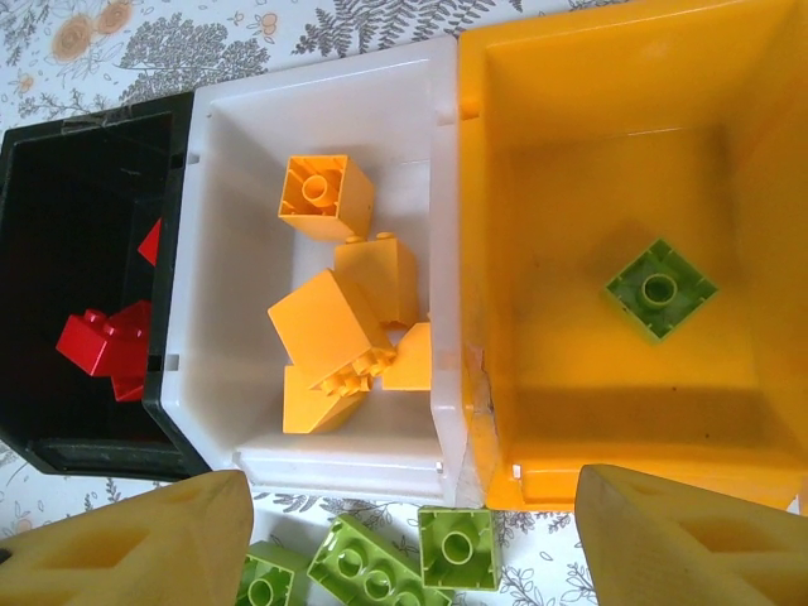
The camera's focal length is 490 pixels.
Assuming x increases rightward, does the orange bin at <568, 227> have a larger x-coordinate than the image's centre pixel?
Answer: yes
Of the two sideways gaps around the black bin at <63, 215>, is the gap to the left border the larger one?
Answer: no
